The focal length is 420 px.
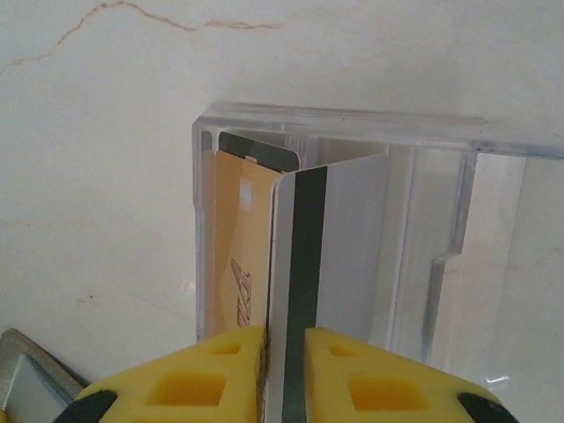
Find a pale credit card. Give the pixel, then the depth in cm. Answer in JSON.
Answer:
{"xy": [341, 222], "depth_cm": 11.0}

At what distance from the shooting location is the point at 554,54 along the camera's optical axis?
120mm

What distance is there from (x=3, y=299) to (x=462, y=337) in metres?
0.210

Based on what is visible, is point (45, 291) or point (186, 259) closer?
point (186, 259)

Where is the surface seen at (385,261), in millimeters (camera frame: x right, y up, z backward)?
(37, -17, -150)

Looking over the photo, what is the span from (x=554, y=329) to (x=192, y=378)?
0.413 ft

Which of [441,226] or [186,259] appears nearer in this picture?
[441,226]

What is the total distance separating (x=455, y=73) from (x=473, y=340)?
0.298 feet

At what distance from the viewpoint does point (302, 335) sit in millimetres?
99

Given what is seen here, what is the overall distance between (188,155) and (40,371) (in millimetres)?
141

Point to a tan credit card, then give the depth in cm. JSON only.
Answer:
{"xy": [237, 254], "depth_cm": 12.5}

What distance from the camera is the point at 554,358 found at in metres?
0.143

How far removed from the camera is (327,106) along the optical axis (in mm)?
142

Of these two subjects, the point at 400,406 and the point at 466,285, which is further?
the point at 466,285

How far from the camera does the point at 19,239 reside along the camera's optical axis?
0.196 m

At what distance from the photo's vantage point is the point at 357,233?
0.400ft

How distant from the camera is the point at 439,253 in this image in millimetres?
144

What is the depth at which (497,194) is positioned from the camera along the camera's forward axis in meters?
0.134

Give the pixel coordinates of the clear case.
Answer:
(454, 206)

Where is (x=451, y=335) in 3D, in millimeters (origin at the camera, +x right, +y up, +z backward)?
(60, -44, -150)
